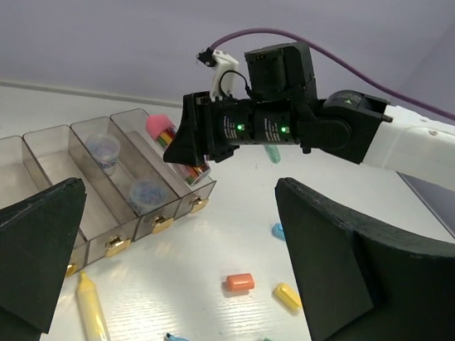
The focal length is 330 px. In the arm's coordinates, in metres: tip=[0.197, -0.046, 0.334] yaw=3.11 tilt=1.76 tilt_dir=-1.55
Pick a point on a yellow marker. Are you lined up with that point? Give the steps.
Yellow marker: pixel (90, 305)
Spot straight below the gripper: below the image
Error right in the image: about -0.033 m
Error up in the image: about 0.080 m
Image right, in the arm's axes = (cos(yaw), sin(yaw)) = (cos(3.11), sin(3.11)) = (-1.000, 0.032)
Image up, in the arm's axes = (-sin(yaw), cos(yaw)) = (-0.032, -1.000)
Move = error right * image right + error up * image up = -0.033 * (-1.000, 0.032) + 0.080 * (-0.032, -1.000) = (0.030, -0.081) m
Goal = tip + move = (0.197, -0.046) + (0.030, -0.081) = (0.227, -0.127) m
Distance to move = sqrt(0.030^2 + (-0.081)^2) = 0.086 m
Lined up (within 0.02 m)? 0.086 >= 0.02, so no
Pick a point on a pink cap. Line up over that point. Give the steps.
Pink cap: pixel (160, 123)
Spot straight below the gripper: below the image
Error right in the image: about 0.010 m
Error up in the image: about 0.313 m
Image right, in the arm's axes = (cos(yaw), sin(yaw)) = (cos(3.11), sin(3.11)) = (-1.000, 0.032)
Image up, in the arm's axes = (-sin(yaw), cos(yaw)) = (-0.032, -1.000)
Move = error right * image right + error up * image up = 0.010 * (-1.000, 0.032) + 0.313 * (-0.032, -1.000) = (-0.020, -0.313) m
Goal = tip + move = (0.197, -0.046) + (-0.020, -0.313) = (0.177, -0.359) m
Distance to move = sqrt((-0.020)^2 + (-0.313)^2) = 0.314 m
Lined up to begin with (within 0.02 m)? 0.314 >= 0.02, so no
